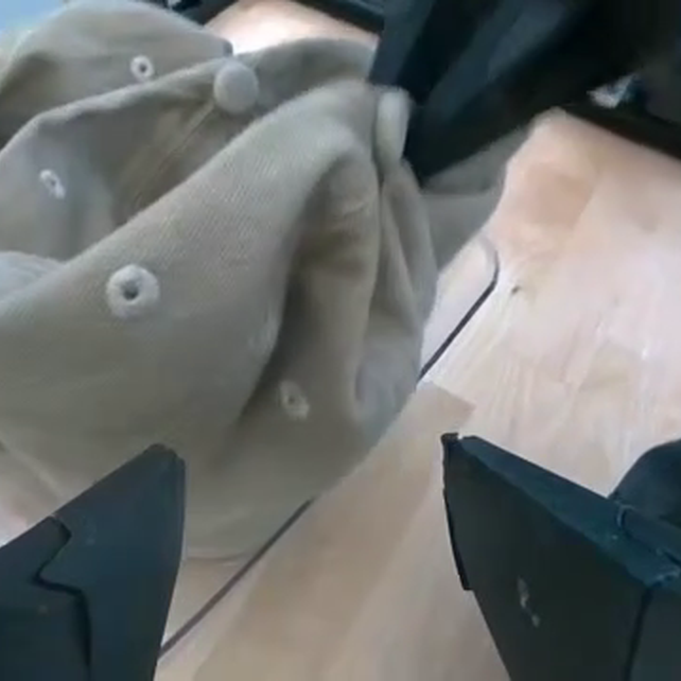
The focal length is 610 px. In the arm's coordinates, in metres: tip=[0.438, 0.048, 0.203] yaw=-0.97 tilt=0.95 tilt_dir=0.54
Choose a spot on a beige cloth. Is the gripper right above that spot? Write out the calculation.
Beige cloth: at (161, 290)
Spot straight below the gripper: (238, 641)
Gap right in the picture ≈ -0.029 m
Gap up in the picture ≈ 0.036 m
Picture right, in the arm's axes = (cos(yaw), sin(yaw)) = (cos(-0.97), sin(-0.97)) = (0.565, -0.825)
Picture up, in the arm's axes = (-sin(yaw), cos(yaw)) = (0.825, 0.565)
Move = gap right × picture right + gap up × picture up = -0.029 × (0.565, -0.825) + 0.036 × (0.825, 0.565) = (0.013, 0.044) m
New position = tip + move = (0.438, 0.048) + (0.013, 0.044) = (0.451, 0.092) m
Distance to move = √(0.013² + 0.044²) = 0.046 m
Lined up (within 0.02 m)? 0.046 ≥ 0.02, so no
